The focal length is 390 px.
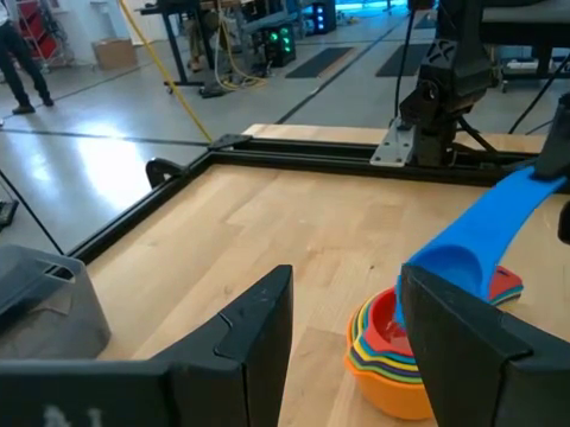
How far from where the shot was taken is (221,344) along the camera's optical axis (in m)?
0.06

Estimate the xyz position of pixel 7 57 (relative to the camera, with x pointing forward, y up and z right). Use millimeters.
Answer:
(4295, 1671, -2955)

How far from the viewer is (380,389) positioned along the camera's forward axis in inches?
9.77

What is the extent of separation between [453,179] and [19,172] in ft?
11.86

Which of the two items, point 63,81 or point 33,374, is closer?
point 33,374

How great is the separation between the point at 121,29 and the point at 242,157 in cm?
583.6

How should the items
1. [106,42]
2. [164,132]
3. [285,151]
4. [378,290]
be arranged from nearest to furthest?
[378,290], [285,151], [164,132], [106,42]

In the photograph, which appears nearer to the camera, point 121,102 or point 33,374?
point 33,374

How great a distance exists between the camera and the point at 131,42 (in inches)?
219.67

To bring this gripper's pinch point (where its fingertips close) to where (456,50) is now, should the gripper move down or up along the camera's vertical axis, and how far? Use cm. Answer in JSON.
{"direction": "up", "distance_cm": 20.7}

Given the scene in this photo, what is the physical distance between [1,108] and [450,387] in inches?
230.27

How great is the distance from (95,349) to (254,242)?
0.20 metres

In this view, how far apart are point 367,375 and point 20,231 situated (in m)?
2.76

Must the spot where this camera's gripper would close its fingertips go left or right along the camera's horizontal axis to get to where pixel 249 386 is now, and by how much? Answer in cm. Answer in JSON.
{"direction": "left", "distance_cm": 2.3}

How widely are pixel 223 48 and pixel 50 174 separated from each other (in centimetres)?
247.0

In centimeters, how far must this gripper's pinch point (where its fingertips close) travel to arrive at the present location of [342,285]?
29.0

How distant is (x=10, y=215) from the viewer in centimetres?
261.4

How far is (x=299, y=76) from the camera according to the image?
14.578ft

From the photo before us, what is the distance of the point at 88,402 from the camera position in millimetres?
38

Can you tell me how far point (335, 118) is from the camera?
124.05 inches

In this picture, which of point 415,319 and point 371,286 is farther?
point 371,286

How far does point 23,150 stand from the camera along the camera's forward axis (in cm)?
369.0

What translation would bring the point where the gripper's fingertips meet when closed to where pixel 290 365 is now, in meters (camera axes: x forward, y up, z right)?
(0.215, -0.109, -0.012)

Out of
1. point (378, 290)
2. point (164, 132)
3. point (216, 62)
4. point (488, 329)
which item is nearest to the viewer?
point (488, 329)

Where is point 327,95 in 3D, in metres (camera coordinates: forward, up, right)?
(3.708, 1.141, 0.415)

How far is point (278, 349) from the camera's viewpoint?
0.08 m

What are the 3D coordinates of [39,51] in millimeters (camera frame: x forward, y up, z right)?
(5037, 2045, -3080)
